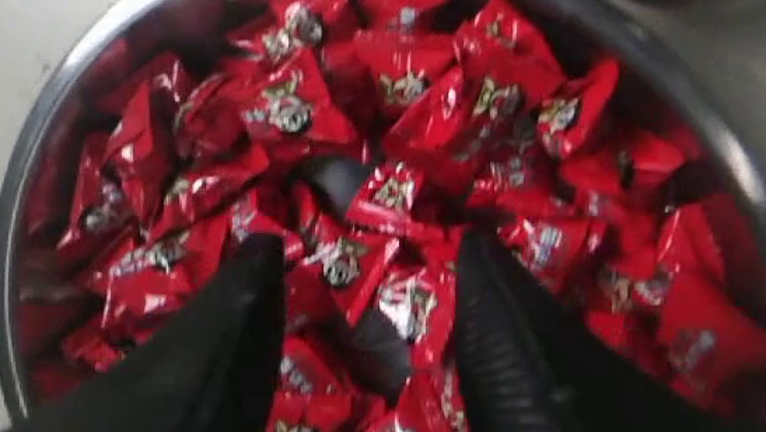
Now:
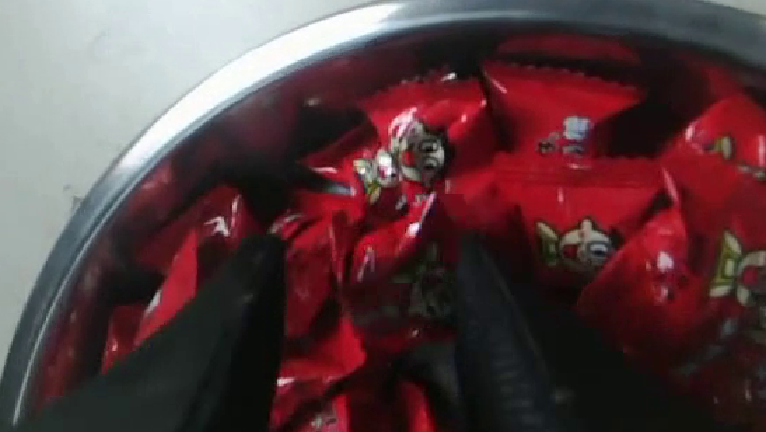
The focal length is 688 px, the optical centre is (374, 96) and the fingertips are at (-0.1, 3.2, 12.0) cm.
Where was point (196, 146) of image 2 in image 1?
[144, 27]
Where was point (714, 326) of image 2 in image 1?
[475, 131]
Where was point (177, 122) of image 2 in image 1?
[127, 9]
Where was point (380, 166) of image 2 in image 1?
[280, 40]
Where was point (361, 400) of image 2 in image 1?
[267, 192]
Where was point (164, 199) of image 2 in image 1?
[119, 64]
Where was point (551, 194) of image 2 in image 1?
[389, 57]
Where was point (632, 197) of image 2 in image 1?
[438, 58]
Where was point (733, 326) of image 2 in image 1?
[486, 132]
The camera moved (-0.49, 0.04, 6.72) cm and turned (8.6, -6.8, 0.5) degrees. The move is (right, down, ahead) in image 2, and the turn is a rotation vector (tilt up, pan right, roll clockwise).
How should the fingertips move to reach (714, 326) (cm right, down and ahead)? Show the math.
In image 1: (475, 131)
Lens distortion: small
Corrected for the turn = (475, 131) rotated by (-8.6, 6.8, -0.5) degrees = (564, 237)
Parallax in x = 564 - 714 = -150 px
Pixels from centre = 564 - 374 = 190 px
Depth = (focal length * move right - pixels from centre * move ahead) / parallax = (688 * (-0.49) - 190 * 6.72) / (-150) = (-337.12 - 1276.8) / (-150) = -1613.92 / (-150) = 10.8 cm
Right of the camera = (x - centre x) * depth / focal length = (714 - 374) * 10.8 / 688 = 5.3 cm
Down from the camera = (y - centre y) * depth / focal length = (326 - 96) * 10.8 / 688 = 3.6 cm
Offset = (right, down, depth) - fingertips = (5.3, 3.6, 10.8) - (-0.1, 3.2, 12.0) = (5.4, 0.4, -1.2) cm
Between the fingers? no
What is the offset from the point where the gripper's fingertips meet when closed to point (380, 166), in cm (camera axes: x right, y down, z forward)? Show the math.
In image 1: (280, 40)
Lens distortion: small
Corrected for the turn = (280, 40) rotated by (-8.6, 6.8, -0.5) degrees = (362, 144)
Parallax in y = 144 - 166 = -22 px
Pixels from centre = 144 - 96 = 48 px
Depth = (focal length * move down - pixels from centre * move ahead) / parallax = (688 * 0.04 - 48 * 6.72) / (-22) = (27.52 - 322.56) / (-22) = -295.04 / (-22) = 13.4 cm
Right of the camera = (x - centre x) * depth / focal length = (380 - 374) * 13.4 / 688 = 0.1 cm
Down from the camera = (y - centre y) * depth / focal length = (166 - 96) * 13.4 / 688 = 1.4 cm
Offset = (right, down, depth) - fingertips = (0.1, 1.4, 13.4) - (-0.1, 3.2, 12.0) = (0.2, -1.8, 1.4) cm
Between the fingers? no
